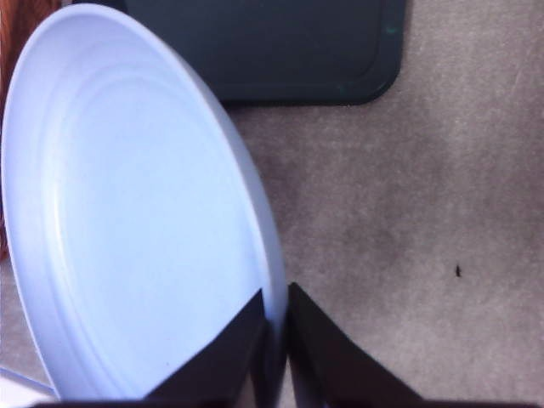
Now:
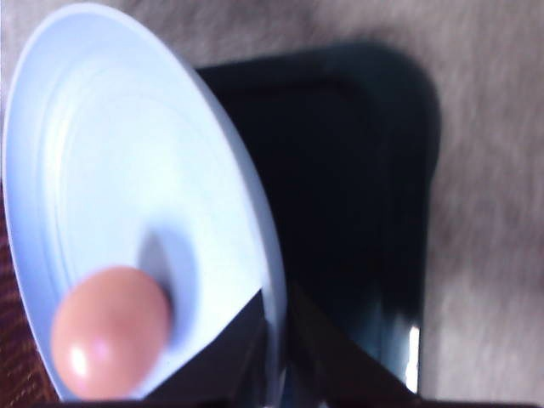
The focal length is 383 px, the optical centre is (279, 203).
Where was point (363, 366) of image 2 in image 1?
on the gripper
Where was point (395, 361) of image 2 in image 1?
out of view
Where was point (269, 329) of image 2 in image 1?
on the gripper
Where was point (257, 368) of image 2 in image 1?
on the gripper
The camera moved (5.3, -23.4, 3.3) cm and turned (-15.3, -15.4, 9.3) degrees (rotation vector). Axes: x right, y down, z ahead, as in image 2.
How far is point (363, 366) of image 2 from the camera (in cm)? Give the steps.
Match in image 1: it moves with the camera, so can't triangulate
Depth by eye ≈ 7.5 cm
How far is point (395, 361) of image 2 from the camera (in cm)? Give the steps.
Match in image 1: out of view, so can't triangulate
Depth by eye ≈ 12.2 cm
